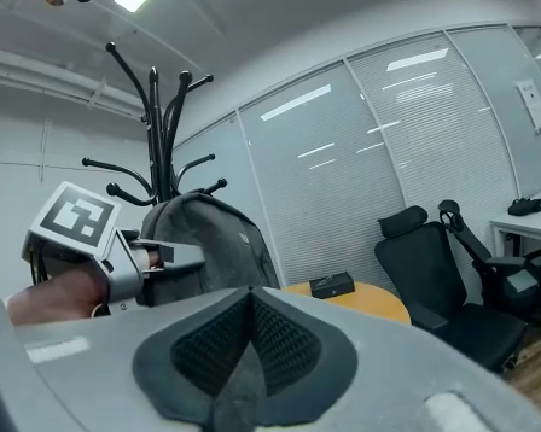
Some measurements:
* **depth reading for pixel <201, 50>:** 5 ft
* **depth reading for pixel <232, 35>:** 5 ft
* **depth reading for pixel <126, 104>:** 4 ft
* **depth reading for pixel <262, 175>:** 5 ft
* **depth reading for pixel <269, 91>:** 5 ft
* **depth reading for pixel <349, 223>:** 4 ft
